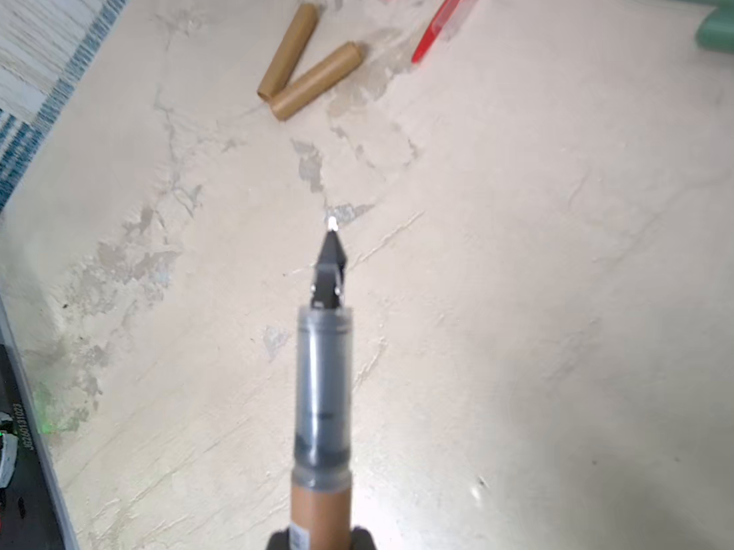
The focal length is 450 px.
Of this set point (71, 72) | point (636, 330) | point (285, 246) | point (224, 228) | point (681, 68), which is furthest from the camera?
point (71, 72)

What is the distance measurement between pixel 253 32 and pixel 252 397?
232 millimetres

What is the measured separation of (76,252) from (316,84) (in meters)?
0.237

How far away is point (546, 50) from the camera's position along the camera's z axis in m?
0.209

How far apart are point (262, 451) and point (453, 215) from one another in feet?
0.450

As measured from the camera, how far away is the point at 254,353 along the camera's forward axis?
23.2 cm

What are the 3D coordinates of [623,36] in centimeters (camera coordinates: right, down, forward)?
(9.9, -8.7, 19.6)

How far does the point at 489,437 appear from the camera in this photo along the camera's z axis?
17.1 cm

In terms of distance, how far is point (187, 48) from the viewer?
0.348 metres

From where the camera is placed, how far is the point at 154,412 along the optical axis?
9.91 inches

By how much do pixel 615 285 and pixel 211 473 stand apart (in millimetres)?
198

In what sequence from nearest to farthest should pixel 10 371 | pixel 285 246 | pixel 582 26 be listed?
pixel 582 26
pixel 285 246
pixel 10 371

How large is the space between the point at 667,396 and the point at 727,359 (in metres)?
0.019

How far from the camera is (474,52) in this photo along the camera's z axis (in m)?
0.226

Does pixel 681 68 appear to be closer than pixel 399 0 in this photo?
Yes

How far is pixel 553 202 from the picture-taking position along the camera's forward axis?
187 millimetres

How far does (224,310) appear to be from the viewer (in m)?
0.250

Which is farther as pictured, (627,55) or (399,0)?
(399,0)

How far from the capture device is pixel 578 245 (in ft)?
0.585

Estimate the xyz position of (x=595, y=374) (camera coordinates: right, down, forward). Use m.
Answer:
(0.077, 0.033, 0.163)

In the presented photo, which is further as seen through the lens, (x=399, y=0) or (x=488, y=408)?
(x=399, y=0)

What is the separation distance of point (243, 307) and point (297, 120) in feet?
0.352

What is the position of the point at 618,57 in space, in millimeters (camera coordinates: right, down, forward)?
(97, -79, 194)
